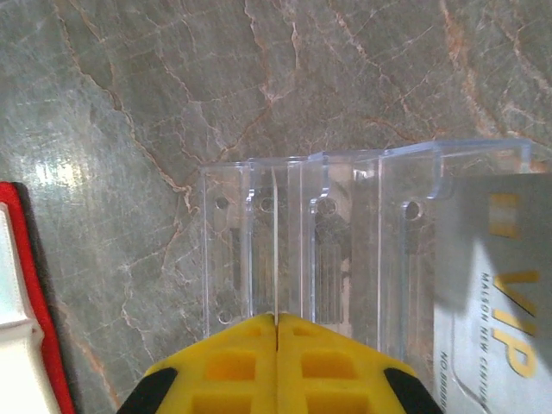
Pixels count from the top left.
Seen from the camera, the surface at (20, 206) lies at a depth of 0.176 metres.
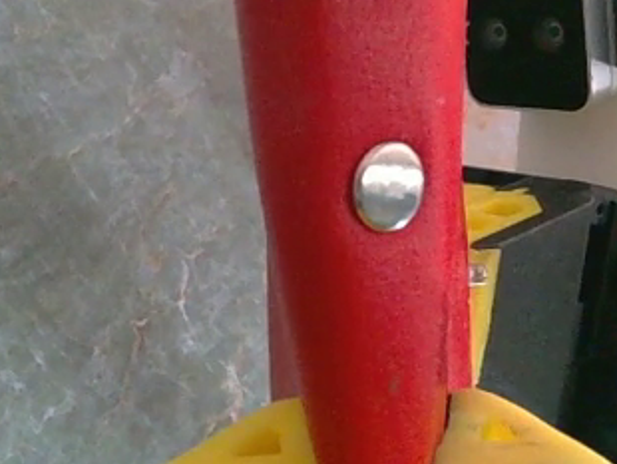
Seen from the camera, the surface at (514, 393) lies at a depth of 0.163 metres.
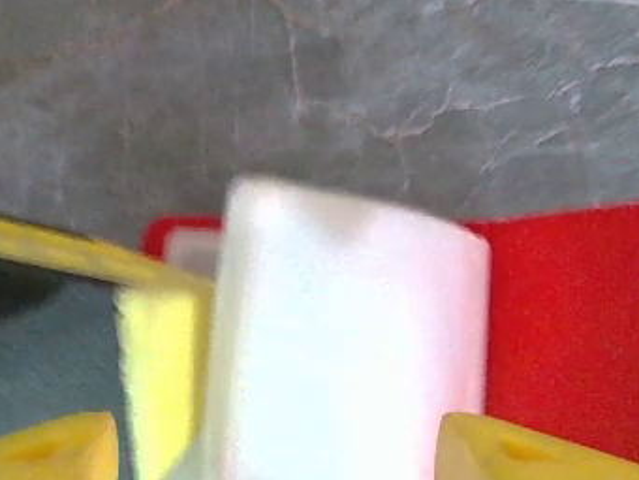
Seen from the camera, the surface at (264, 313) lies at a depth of 0.118 metres.
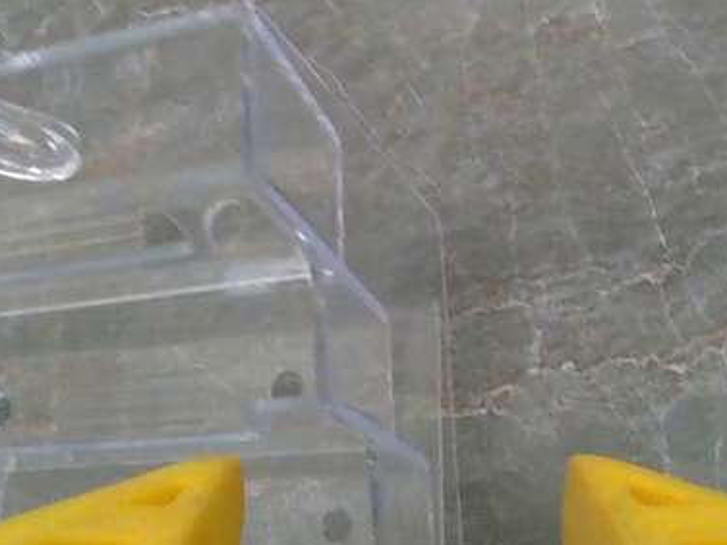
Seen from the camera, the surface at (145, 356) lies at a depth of 0.200 metres.
